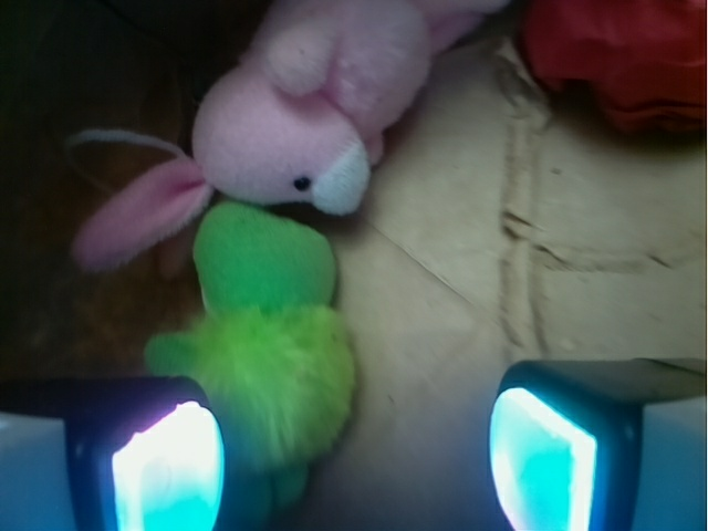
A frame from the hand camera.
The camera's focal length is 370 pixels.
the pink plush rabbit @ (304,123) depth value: 3.1 in
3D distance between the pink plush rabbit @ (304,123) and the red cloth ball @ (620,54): 2.7 in
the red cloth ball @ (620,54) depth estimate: 2.7 in
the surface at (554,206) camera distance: 3.8 in
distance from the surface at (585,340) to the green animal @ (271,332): 3.0 in
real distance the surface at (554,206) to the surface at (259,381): 3.5 in
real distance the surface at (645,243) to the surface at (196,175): 4.4 in
